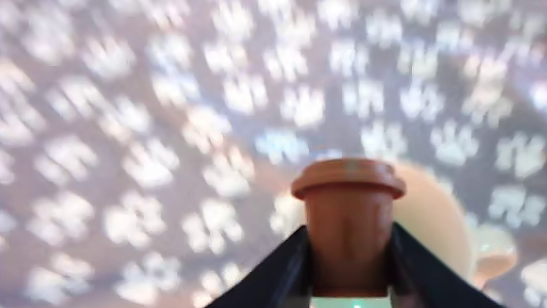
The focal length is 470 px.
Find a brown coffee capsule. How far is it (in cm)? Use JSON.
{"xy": [347, 194], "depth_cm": 10.9}
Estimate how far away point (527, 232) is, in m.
0.290
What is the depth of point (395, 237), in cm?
11.8
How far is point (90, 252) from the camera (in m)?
0.271
